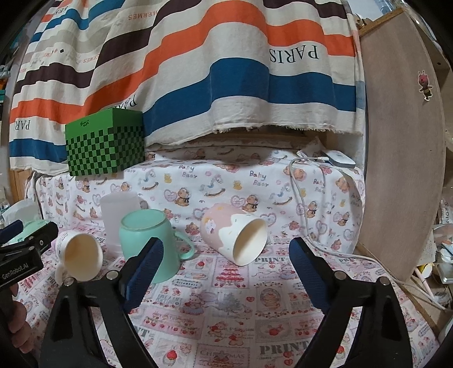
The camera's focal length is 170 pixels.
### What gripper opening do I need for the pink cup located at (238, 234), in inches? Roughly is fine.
3 inches wide.

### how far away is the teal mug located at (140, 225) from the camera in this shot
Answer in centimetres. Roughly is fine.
21 centimetres, roughly.

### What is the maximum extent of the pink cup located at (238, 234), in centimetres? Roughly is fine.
It's 12 centimetres long.

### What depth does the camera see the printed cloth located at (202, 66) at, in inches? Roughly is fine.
10 inches, roughly.

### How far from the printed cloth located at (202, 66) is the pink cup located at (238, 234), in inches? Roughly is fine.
Best guess: 12 inches.

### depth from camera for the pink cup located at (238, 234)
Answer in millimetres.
Somewhere near 233 millimetres.

